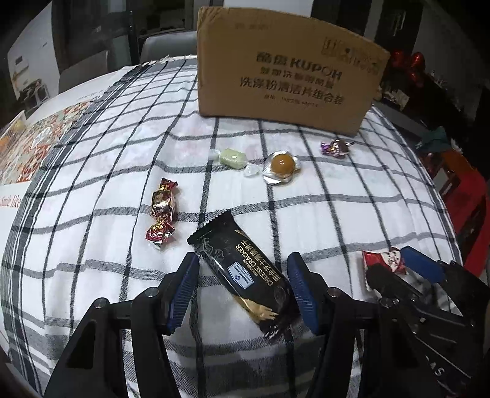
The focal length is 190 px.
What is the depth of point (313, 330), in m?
0.065
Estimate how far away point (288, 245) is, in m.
0.143
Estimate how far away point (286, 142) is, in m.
0.214
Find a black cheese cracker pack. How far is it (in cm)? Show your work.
Pixel: (243, 271)
Edge pixels: (228, 290), (267, 257)
Size in the image = √((267 − 228)² + (290 − 257)²) = 51 px
Physical size ≈ 3.5 cm
Depth = focal length × physical size ÷ size in the image = 190 × 3.5 ÷ 51 = 13.0 cm
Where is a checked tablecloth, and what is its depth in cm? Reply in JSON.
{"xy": [336, 214], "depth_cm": 16.2}
